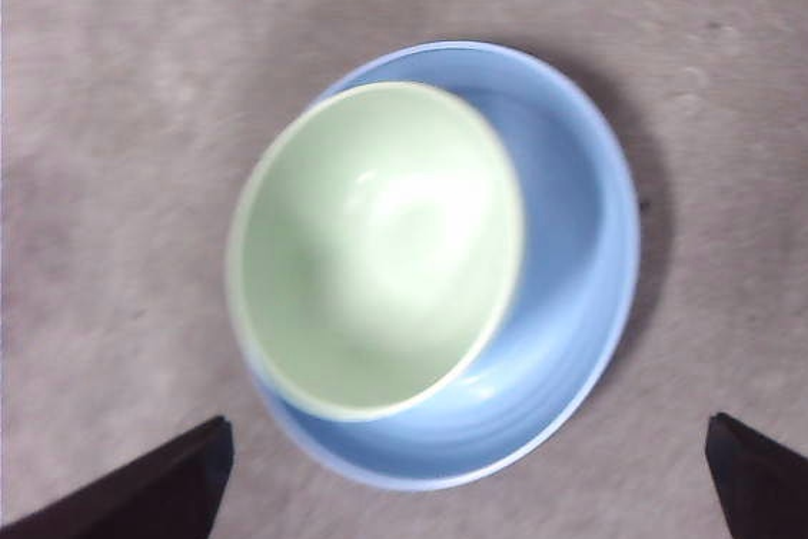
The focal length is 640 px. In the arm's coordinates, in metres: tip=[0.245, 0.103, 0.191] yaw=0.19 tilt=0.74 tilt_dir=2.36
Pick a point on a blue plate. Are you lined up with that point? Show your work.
Blue plate: at (545, 361)
Where the gripper would land, going straight down: (651, 432)
Error right in the picture ≈ -0.041 m
Error up in the picture ≈ 0.029 m
Picture right, in the arm's axes = (cos(yaw), sin(yaw)) = (cos(0.19), sin(0.19)) = (0.982, 0.189)
Picture up, in the arm's axes = (-sin(yaw), cos(yaw)) = (-0.189, 0.982)
Move = error right · picture right + error up · picture up = -0.041 · (0.982, 0.189) + 0.029 · (-0.189, 0.982) = (-0.046, 0.021) m
New position = tip + move = (0.245, 0.103) + (-0.046, 0.021) = (0.199, 0.124) m
Length of the move = √((-0.046)² + 0.021²) = 0.051 m
Lined up (within 0.02 m)? 0.051 ≥ 0.02, so no
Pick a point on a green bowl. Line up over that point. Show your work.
Green bowl: at (373, 258)
Where the gripper would land, going straight down: (651, 432)
Error right in the picture ≈ -0.127 m
Error up in the picture ≈ 0.082 m
Picture right, in the arm's axes = (cos(yaw), sin(yaw)) = (cos(0.19), sin(0.19)) = (0.982, 0.189)
Picture up, in the arm's axes = (-sin(yaw), cos(yaw)) = (-0.189, 0.982)
Move = error right · picture right + error up · picture up = -0.127 · (0.982, 0.189) + 0.082 · (-0.189, 0.982) = (-0.140, 0.057) m
New position = tip + move = (0.245, 0.103) + (-0.140, 0.057) = (0.105, 0.160) m
Length of the move = √((-0.140)² + 0.057²) = 0.151 m
Lined up already (within 0.02 m)? 0.151 ≥ 0.02, so no
